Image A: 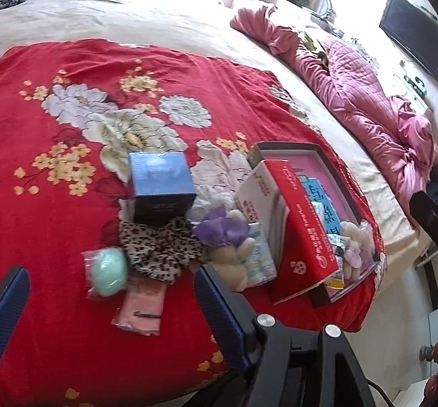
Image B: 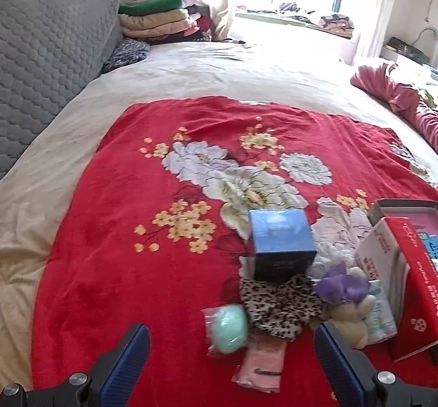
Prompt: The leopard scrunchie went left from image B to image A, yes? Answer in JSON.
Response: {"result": "yes"}

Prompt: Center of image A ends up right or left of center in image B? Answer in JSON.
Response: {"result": "right"}

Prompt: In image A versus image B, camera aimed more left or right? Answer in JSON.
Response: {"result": "right"}

